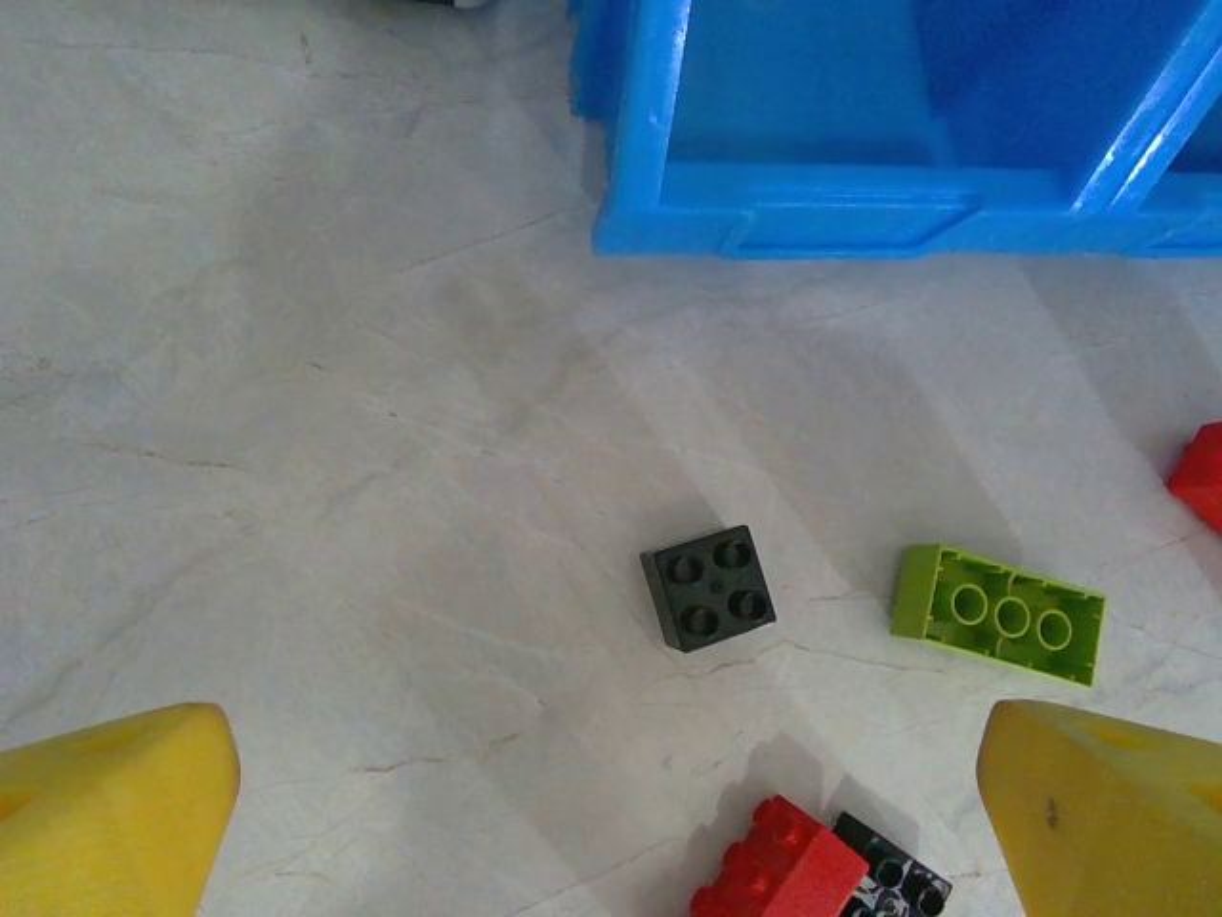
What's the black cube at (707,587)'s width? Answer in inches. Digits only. 1.3
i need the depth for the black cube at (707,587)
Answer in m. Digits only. 0.227
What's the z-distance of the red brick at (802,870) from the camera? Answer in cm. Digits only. 20.8
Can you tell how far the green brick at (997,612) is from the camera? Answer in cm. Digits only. 24.1
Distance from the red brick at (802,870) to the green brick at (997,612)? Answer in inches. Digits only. 4.0
